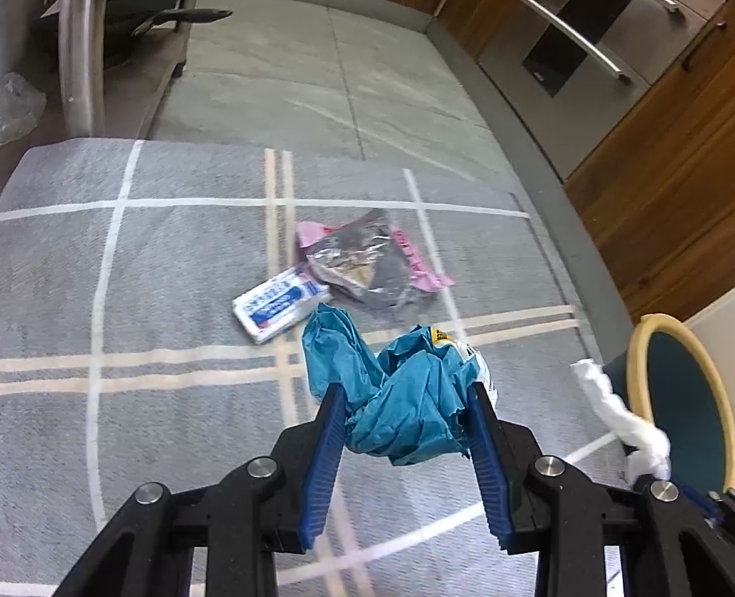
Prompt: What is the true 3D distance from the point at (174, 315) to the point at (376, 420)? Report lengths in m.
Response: 0.156 metres

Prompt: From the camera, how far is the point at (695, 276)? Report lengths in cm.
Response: 47.9 centimetres

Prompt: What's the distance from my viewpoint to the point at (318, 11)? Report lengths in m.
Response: 1.142 metres

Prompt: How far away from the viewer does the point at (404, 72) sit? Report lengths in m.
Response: 1.042 metres

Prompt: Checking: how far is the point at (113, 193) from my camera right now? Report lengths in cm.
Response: 23.0 centimetres

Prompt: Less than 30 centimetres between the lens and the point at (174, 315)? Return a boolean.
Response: true

